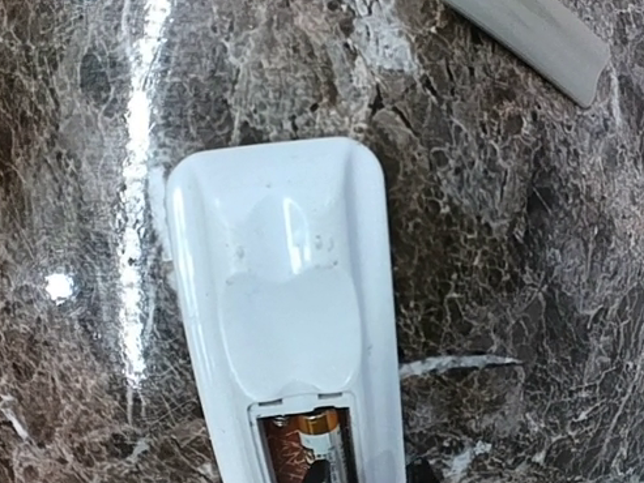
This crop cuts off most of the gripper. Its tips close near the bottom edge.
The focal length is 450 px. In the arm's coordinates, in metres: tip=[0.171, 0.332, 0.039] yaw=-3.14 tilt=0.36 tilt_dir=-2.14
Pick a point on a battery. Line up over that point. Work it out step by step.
Battery: pixel (320, 431)
Going straight down, the gripper lands at: (361, 454)
Gap right in the picture ≈ -0.010 m
Gap up in the picture ≈ 0.008 m
Picture right, in the arm's axes = (cos(yaw), sin(yaw)) = (cos(-3.14), sin(-3.14)) = (-1.000, -0.002)
Picture up, in the arm's axes = (-sin(yaw), cos(yaw)) = (0.002, -1.000)
Move = gap right × picture right + gap up × picture up = -0.010 × (-1.000, -0.002) + 0.008 × (0.002, -1.000) = (0.010, -0.008) m
Target = tip + move = (0.171, 0.332) + (0.010, -0.008) = (0.181, 0.324) m
Distance to move = √(0.010² + (-0.008)²) = 0.013 m
Lined up already (within 0.02 m)? 0.013 < 0.02, so yes
